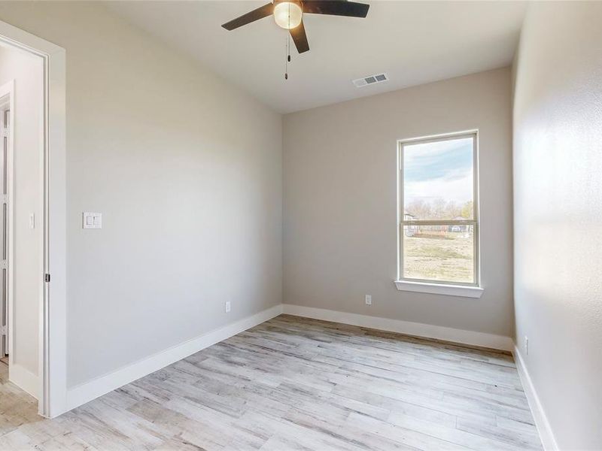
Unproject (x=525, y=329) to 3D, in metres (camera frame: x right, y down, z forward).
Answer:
(1.82, 0.85, 2.55)

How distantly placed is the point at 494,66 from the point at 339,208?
232 centimetres

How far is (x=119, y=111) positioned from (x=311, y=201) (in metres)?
2.69

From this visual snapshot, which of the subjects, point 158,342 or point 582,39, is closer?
point 582,39

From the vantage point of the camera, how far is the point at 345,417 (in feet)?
6.93

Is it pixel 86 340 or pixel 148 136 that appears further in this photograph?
pixel 148 136

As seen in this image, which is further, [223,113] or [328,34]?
[223,113]

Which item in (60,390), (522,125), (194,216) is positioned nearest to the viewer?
(60,390)

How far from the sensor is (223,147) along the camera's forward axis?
141 inches

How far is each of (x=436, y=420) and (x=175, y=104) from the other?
342cm

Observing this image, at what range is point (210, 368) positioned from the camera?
279 cm

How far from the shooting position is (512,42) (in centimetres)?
289

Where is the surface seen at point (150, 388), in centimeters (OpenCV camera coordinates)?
(-123, 133, 242)

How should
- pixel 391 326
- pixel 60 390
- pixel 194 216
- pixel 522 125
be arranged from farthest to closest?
pixel 391 326 > pixel 194 216 > pixel 522 125 > pixel 60 390

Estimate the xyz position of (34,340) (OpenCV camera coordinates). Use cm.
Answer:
(-207, 89, 228)

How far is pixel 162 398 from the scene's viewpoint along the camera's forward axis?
2.29m

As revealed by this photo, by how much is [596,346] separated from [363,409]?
1.50 meters

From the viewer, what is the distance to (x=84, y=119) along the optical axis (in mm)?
2210

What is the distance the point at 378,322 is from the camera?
3971 mm

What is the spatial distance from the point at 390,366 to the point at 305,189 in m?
2.60

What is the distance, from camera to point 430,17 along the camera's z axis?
2534 millimetres

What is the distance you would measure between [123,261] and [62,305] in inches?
20.6

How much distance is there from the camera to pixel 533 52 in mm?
2207
